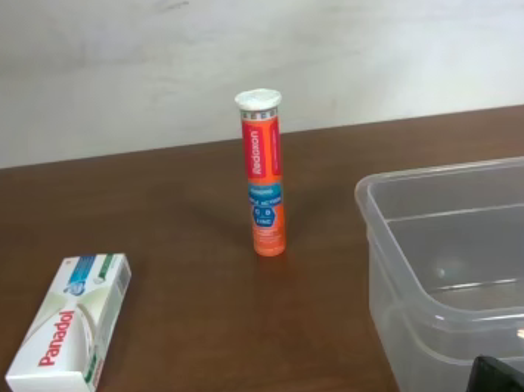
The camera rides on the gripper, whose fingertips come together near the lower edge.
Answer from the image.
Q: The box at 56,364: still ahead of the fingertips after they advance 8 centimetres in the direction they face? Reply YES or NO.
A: YES.
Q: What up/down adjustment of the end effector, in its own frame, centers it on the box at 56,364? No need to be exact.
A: Move 14 centimetres down.
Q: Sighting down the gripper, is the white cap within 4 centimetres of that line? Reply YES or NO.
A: YES.
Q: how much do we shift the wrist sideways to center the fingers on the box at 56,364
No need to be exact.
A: 11 centimetres left, roughly.
